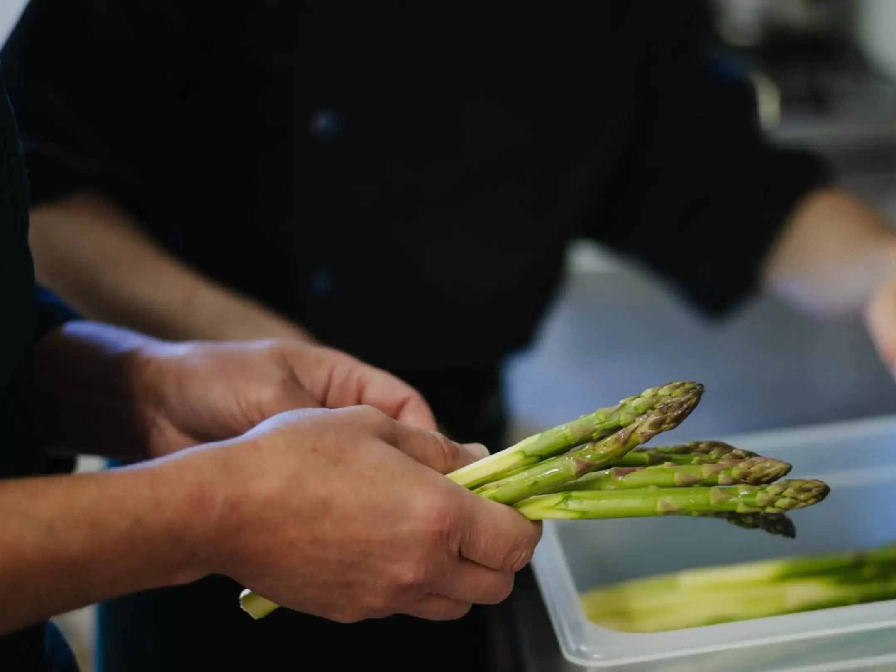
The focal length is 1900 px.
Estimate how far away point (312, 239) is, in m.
1.02
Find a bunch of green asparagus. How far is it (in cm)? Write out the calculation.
Pixel: (628, 472)
Endpoints: (240, 597), (828, 487)
Span in pixels = sqrt((828 - 240)**2 + (597 - 487)**2) = 598 px
True span ~ 24.4 cm
Distance = focal length * true span / span in pixels = 1900 * 24.4 / 598 = 77.5 cm
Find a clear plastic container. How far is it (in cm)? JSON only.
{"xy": [887, 646], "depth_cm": 76.9}
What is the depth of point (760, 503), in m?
0.78
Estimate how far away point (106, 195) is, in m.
0.97
